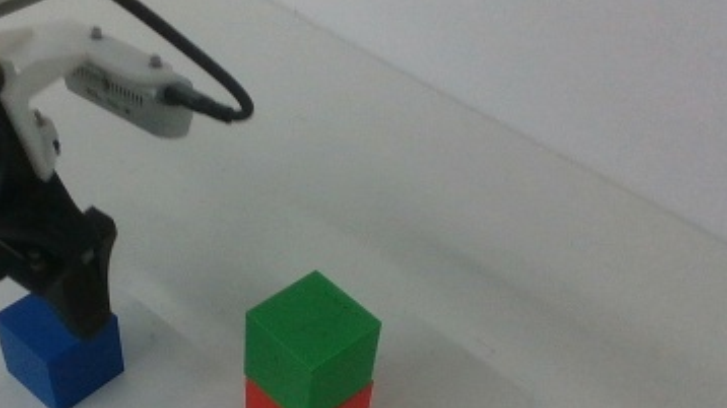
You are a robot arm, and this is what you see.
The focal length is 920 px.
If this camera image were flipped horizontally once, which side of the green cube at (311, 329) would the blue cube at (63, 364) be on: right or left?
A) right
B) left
A
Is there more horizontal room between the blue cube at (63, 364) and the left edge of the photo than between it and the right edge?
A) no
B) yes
A
